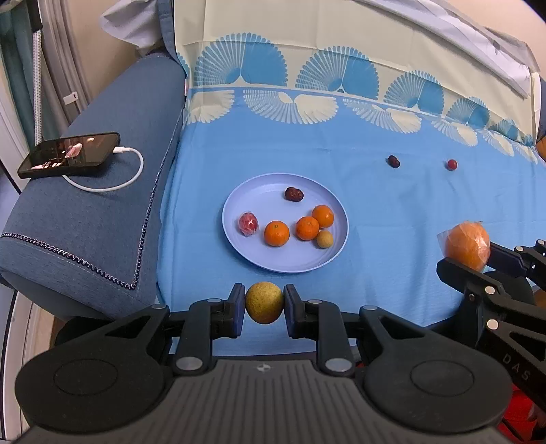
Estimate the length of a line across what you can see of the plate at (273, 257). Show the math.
Physical span ~ 20.2 cm
Opposite edges: (224, 203), (346, 242)
Apparent span = sqrt((346 - 224)**2 + (242 - 203)**2) = 128 px
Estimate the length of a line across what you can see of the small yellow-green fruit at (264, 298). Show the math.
Physical span ~ 2.3 cm
Opposite edges: (264, 281), (264, 324)
Apparent span = 324 - 281 = 43 px
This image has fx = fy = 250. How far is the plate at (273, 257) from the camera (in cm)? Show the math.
Distance = focal length * physical span / apparent span = 250 * 20.2 / 128 = 39.5 cm
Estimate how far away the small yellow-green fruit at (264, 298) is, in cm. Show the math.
Distance = focal length * physical span / apparent span = 250 * 2.3 / 43 = 13.4 cm
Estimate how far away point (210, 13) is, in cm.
49.5
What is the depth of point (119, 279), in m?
0.255
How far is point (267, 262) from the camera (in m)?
0.371
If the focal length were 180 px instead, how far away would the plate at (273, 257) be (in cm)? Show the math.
Distance = focal length * physical span / apparent span = 180 * 20.2 / 128 = 28.4 cm
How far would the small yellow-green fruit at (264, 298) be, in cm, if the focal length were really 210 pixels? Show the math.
Distance = focal length * physical span / apparent span = 210 * 2.3 / 43 = 11.2 cm
